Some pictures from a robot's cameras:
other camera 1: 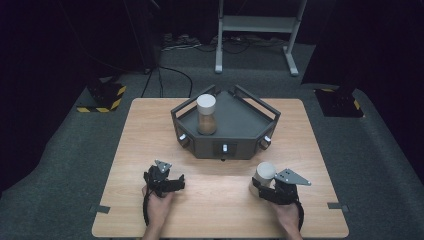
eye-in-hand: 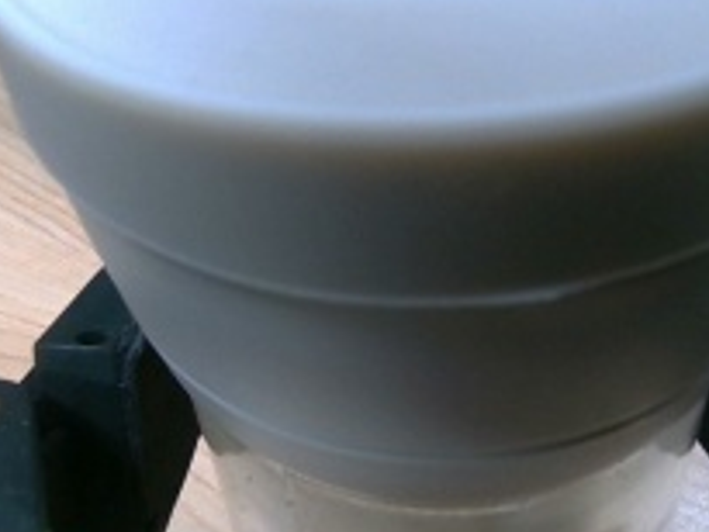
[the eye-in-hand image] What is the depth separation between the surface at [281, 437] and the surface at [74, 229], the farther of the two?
5.9 inches
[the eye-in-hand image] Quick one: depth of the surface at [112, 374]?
2.8 inches
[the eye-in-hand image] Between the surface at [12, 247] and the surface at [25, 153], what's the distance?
1.7 inches
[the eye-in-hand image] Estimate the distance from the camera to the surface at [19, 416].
2.6 inches
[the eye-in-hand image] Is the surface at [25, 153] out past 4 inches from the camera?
yes
